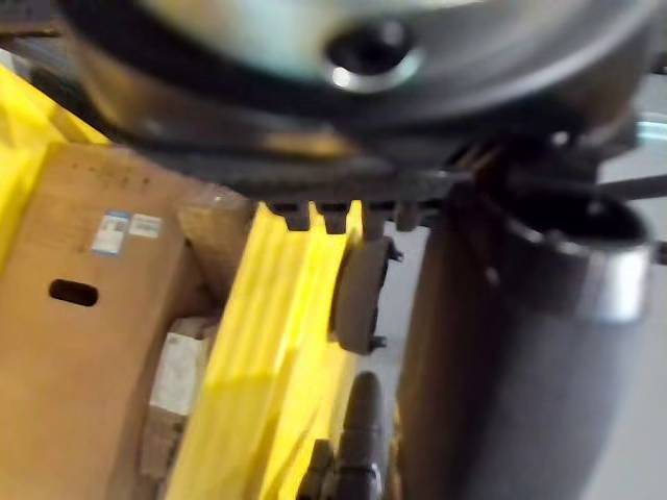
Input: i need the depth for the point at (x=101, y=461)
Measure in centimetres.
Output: 36.0 centimetres
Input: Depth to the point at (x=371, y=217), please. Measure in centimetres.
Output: 10.4 centimetres
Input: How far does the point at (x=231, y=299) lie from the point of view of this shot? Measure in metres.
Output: 0.217 metres
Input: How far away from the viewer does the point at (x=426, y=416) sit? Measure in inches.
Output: 2.6 inches
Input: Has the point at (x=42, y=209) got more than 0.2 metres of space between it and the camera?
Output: Yes
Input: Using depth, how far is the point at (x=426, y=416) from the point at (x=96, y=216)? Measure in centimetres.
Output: 53.9 centimetres
